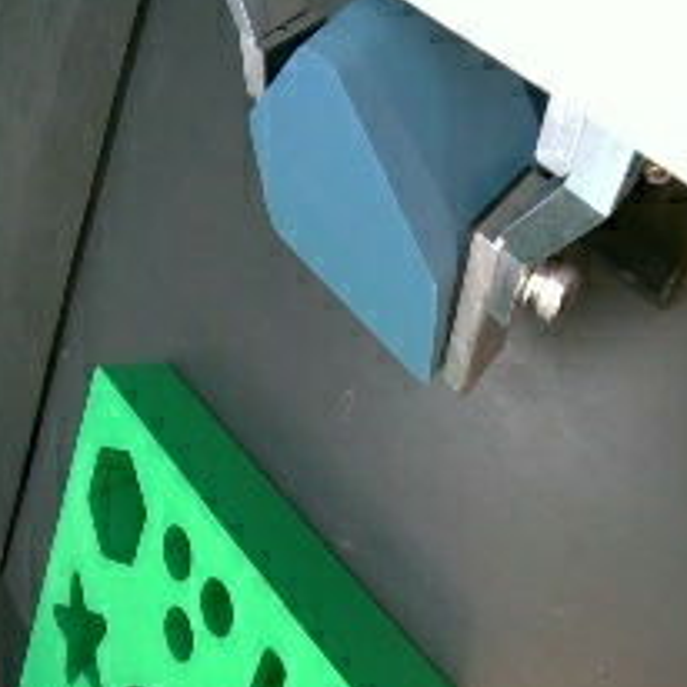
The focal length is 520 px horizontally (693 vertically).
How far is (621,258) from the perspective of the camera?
0.538ft

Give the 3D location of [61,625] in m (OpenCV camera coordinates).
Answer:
(-0.180, 0.135, 0.325)

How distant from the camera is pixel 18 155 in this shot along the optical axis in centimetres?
35.3

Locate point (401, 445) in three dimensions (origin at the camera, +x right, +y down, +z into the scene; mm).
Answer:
(28, 37, 252)

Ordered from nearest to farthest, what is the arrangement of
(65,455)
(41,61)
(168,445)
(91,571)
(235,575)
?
(235,575), (168,445), (91,571), (41,61), (65,455)

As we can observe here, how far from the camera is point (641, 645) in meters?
0.20

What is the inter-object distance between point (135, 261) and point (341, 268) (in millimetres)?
249

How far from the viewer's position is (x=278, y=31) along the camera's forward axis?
0.501 ft

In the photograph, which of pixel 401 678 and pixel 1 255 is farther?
pixel 1 255

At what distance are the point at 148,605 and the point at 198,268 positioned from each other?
5.87 inches

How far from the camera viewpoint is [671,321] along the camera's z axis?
194 millimetres

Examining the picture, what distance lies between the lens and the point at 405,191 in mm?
123

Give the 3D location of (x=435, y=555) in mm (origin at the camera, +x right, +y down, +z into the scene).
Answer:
(43, 75, 243)

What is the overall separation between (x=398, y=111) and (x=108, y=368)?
0.24m

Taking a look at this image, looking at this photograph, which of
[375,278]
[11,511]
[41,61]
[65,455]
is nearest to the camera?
[375,278]

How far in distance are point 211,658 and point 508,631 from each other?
0.463ft

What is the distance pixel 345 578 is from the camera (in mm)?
260

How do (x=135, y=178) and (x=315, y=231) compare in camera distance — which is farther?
(x=135, y=178)

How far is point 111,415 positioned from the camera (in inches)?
11.46

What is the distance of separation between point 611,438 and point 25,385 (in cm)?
40.9

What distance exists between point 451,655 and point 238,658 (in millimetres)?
100

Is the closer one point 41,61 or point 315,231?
point 315,231

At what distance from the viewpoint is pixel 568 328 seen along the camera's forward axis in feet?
0.70
